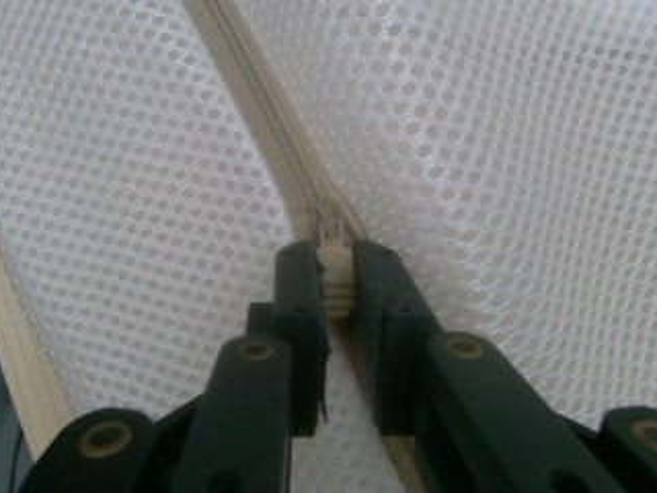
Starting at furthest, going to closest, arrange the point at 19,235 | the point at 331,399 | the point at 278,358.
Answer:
the point at 19,235
the point at 331,399
the point at 278,358

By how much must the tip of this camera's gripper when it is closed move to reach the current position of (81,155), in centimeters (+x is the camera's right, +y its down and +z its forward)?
(-6.5, -3.1, 0.1)

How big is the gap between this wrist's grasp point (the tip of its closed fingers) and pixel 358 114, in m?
0.042

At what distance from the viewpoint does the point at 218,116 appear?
0.316 ft

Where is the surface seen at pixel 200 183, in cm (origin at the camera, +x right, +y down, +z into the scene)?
(-2.8, -1.4, 9.5)

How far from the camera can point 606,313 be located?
0.367 feet

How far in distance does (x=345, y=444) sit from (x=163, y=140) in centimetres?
7.5

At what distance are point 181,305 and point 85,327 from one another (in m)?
0.041

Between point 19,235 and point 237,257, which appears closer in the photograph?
point 237,257

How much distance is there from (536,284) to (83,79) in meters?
0.119

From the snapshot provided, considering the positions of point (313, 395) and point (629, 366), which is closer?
point (313, 395)

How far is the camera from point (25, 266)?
11.7cm

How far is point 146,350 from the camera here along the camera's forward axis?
0.092m

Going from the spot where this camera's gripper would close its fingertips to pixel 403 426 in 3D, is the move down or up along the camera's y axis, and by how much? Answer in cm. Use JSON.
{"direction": "down", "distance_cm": 2.4}

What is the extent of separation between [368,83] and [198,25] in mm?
45

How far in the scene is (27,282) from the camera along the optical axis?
0.384 ft

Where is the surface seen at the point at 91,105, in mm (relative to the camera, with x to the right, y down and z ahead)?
(-56, -33, 101)

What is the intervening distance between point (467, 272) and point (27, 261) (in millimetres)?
115

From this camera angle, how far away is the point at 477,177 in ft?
0.394

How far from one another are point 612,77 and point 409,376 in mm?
97

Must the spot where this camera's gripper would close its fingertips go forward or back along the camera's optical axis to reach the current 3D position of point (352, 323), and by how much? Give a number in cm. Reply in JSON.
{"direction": "back", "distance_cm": 2.0}

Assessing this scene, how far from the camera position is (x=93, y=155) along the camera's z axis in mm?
105

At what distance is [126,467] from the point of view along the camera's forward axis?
0.164 ft

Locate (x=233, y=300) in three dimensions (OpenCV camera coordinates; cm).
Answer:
(-2.0, 1.1, 9.3)

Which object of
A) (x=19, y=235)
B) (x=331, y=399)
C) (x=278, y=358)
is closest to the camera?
(x=278, y=358)

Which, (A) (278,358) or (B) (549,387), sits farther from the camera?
(B) (549,387)

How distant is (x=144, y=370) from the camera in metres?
0.091
